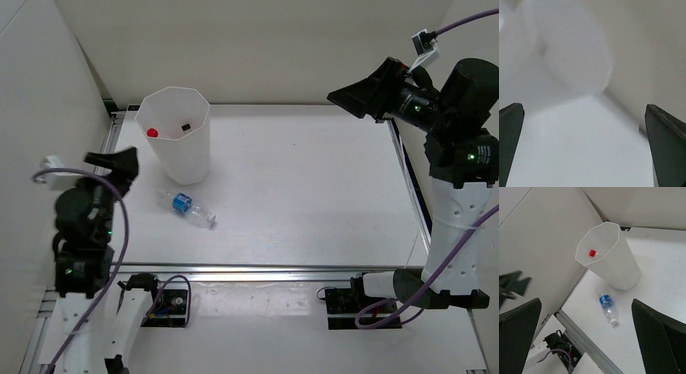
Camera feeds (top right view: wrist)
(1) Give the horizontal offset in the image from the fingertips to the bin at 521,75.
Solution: left by 0.107 m
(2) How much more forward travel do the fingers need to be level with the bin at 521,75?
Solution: 0.153 m
